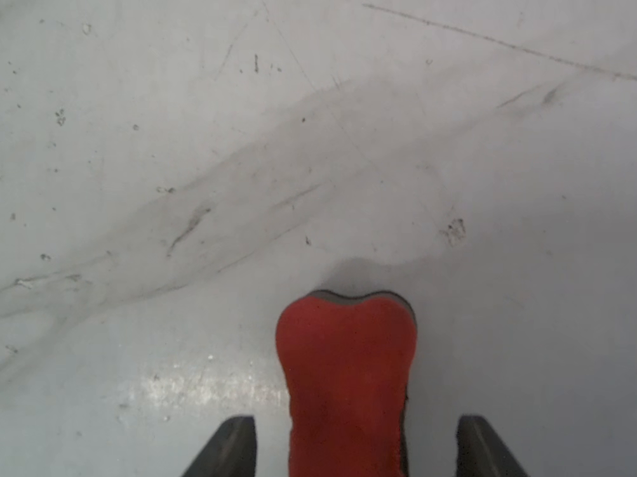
* **the red eraser located at (344, 410) side-to-side offset:** left 0.3 centimeters
